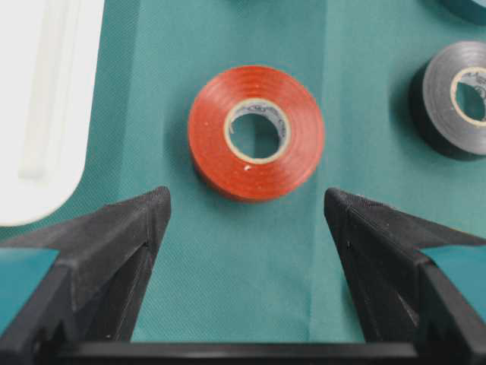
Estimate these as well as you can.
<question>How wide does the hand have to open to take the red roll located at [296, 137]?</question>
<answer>7.4 cm</answer>
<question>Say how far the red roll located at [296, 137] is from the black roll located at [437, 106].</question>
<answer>8.7 cm</answer>
